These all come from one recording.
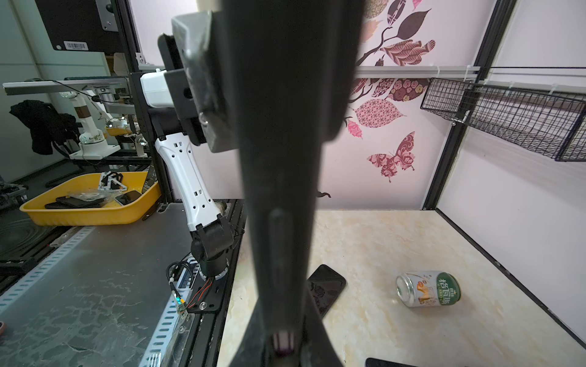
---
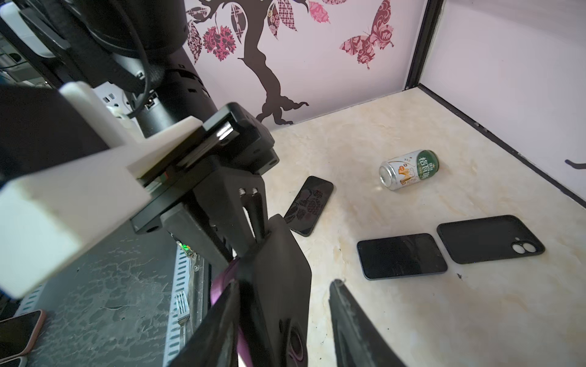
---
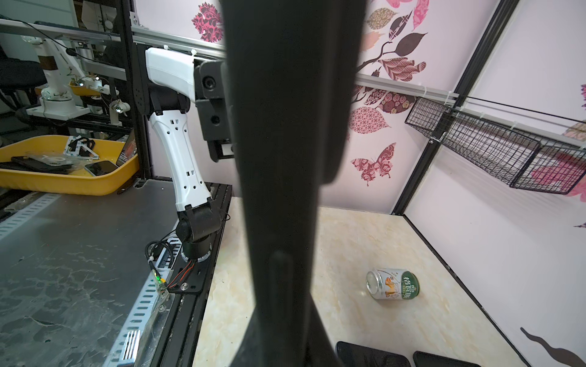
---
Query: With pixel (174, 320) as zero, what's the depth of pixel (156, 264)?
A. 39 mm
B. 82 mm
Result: B
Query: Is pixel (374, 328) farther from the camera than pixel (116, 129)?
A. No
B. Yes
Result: A
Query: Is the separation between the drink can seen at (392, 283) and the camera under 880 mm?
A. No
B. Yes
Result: B
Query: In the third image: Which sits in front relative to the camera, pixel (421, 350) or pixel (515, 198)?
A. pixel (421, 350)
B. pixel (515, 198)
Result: A
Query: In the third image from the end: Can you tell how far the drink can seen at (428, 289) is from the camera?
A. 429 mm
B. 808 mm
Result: A
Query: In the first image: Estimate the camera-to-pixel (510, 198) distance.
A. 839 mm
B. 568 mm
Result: B
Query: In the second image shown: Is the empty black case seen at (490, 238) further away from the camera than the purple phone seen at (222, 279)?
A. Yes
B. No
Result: A
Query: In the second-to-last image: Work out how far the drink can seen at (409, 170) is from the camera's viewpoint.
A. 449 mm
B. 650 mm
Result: A
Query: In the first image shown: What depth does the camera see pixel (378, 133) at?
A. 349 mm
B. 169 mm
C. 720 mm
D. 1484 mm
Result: C
